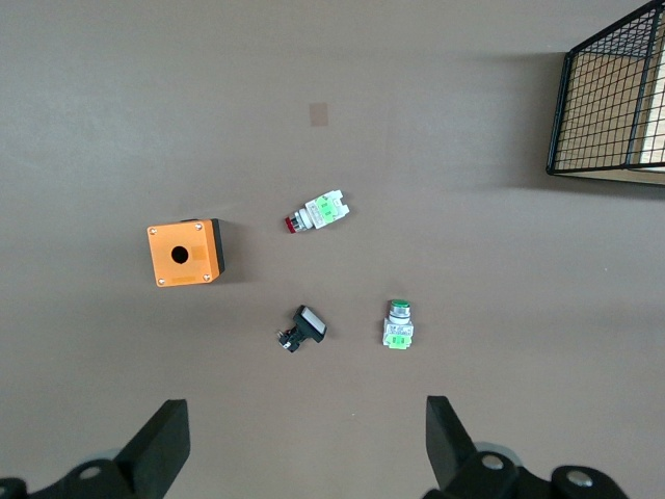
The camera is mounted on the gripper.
For this image, is point (474, 469) less than 20 centimeters away from the camera? Answer yes or no. Answer: yes
For this image, is point (36, 326) less than 30 centimeters away from the camera? Answer yes or no. Answer: no
For this image, is point (179, 212) less than 30 centimeters away from the camera? Answer yes or no. Answer: no
